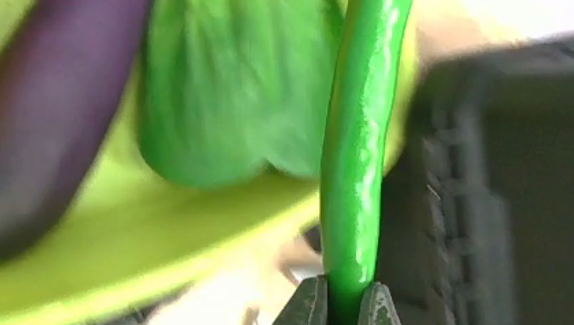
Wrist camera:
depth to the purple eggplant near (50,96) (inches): 9.8
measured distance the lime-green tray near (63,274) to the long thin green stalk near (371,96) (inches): 6.7
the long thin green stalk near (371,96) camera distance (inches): 4.6
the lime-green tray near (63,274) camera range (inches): 9.5
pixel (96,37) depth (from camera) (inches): 10.2
